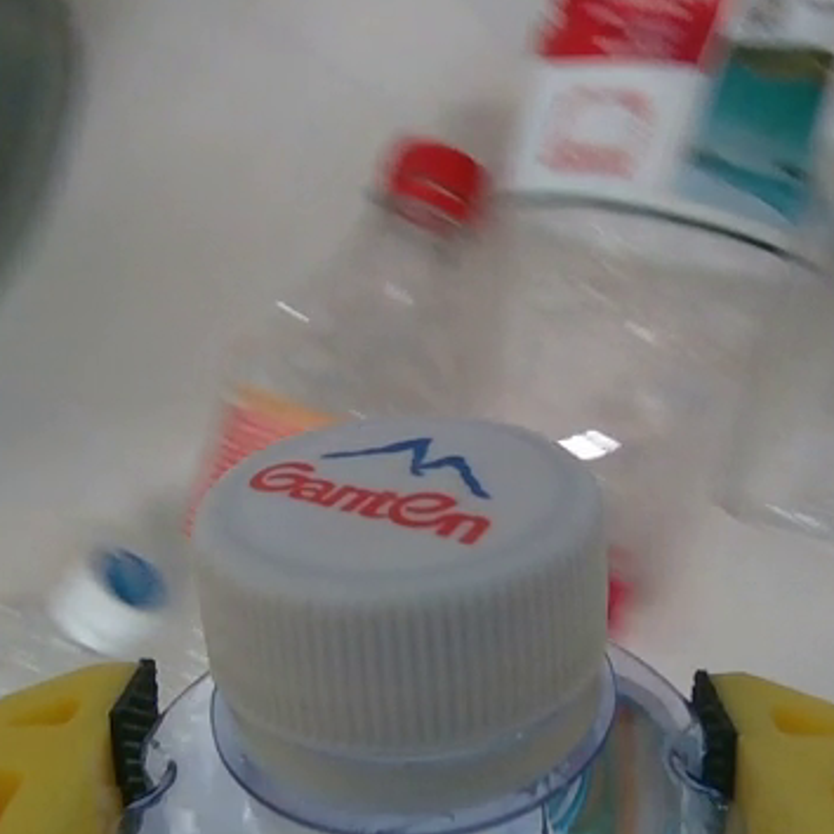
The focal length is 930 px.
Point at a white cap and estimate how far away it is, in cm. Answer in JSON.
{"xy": [399, 568], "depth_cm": 6.3}
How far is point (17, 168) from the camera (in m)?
0.426
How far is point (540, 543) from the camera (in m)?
0.065
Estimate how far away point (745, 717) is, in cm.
8.1
